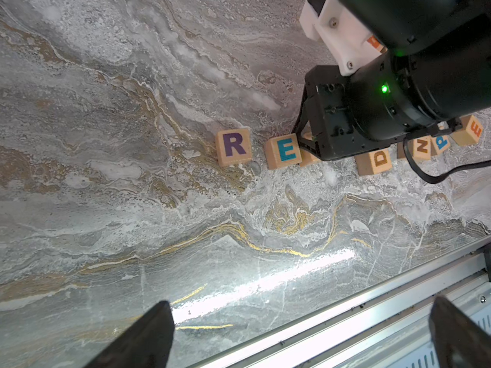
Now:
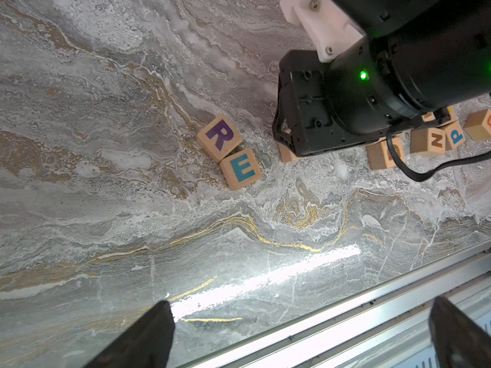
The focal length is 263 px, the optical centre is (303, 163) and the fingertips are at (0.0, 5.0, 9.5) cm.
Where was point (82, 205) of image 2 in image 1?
[71, 216]
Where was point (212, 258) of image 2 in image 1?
[202, 265]
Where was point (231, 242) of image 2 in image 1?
[221, 249]
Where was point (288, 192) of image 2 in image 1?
[277, 198]
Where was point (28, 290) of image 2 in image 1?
[16, 302]
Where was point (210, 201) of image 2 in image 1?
[200, 209]
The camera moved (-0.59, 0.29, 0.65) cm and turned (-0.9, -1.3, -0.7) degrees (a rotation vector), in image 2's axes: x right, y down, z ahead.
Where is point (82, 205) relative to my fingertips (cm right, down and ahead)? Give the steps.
Same point in image 1: (71, 216)
Lens distortion: small
With the camera's turn undone = (71, 216) rotated by (0.9, 1.3, 0.7) degrees = (81, 208)
Shift in y = 208 - 205 = 3 px, too small to triangulate
Depth ≈ 21.6 cm
Right of the camera ≈ -18.2 cm
Down from the camera ≈ 3.3 cm
Offset = (right, down, depth) - fingertips = (-18.2, 3.3, 21.6) - (0.0, 5.0, 9.5) = (-18.2, -1.7, 12.1) cm
Would the fingertips close on that exact spot? no
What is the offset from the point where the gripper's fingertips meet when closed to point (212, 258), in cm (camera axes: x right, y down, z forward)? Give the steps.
Same point in image 1: (202, 265)
Lens distortion: small
With the camera's turn undone = (202, 265) rotated by (0.9, 1.3, 0.7) degrees = (208, 258)
Shift in x = 208 - 212 = -4 px, too small to triangulate
Depth ≈ 25.1 cm
Right of the camera ≈ -8.7 cm
Down from the camera ≈ 8.5 cm
Offset = (right, down, depth) - fingertips = (-8.7, 8.5, 25.1) - (0.0, 5.0, 9.5) = (-8.7, 3.5, 15.6) cm
Would the fingertips close on that exact spot? no
